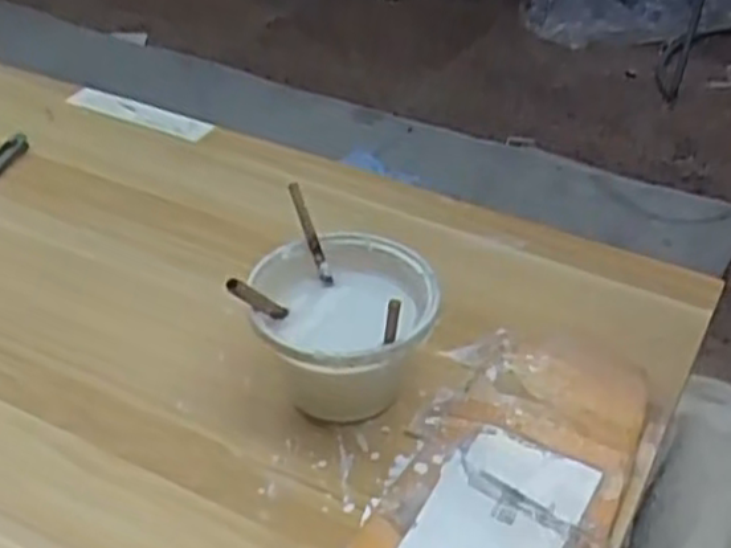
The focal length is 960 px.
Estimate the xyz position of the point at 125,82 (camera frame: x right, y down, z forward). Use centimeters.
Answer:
(-58.1, -46.3, 235.8)

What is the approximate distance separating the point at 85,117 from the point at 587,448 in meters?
0.528

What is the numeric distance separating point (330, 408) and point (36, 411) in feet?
0.580

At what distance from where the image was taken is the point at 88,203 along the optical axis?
0.760 meters

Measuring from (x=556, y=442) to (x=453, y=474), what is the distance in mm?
68

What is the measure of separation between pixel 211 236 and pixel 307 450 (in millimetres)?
220

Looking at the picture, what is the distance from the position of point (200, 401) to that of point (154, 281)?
0.433 ft

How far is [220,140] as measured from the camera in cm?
80.9

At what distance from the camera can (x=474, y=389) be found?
1.979 feet

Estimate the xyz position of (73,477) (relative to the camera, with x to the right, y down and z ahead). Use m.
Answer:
(-0.165, 0.115, 0.554)

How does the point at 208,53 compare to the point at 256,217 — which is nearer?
the point at 256,217

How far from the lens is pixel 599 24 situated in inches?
98.07

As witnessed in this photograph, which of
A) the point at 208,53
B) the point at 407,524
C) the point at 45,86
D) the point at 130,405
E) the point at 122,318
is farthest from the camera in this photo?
the point at 208,53

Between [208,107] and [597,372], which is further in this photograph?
[208,107]

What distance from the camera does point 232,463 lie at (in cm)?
55.7

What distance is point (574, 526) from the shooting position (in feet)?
1.688

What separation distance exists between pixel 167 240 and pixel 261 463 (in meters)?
0.224

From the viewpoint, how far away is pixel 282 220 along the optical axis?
2.479 feet

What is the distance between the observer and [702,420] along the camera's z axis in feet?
2.617

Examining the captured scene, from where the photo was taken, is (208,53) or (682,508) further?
(208,53)

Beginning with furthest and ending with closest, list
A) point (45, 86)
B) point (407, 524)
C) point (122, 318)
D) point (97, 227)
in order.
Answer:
point (45, 86) > point (97, 227) > point (122, 318) > point (407, 524)

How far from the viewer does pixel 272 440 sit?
0.573 metres

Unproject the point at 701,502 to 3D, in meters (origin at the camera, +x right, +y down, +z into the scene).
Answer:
(0.249, 0.169, 0.701)
